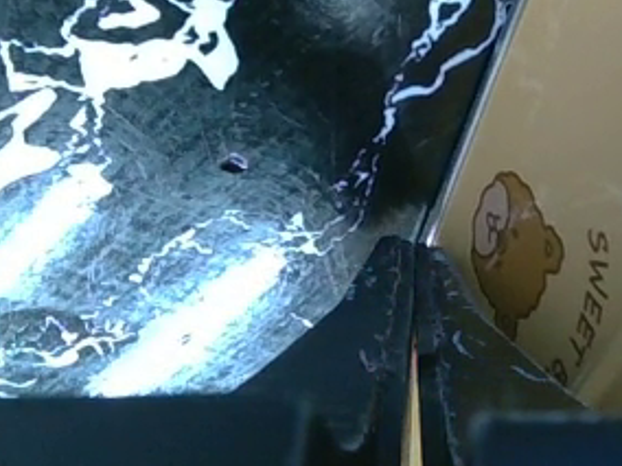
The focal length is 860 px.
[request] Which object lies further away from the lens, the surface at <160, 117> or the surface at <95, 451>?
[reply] The surface at <160, 117>.
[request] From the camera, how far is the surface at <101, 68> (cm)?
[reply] 11 cm.
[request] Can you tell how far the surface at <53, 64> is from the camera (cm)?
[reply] 11 cm.
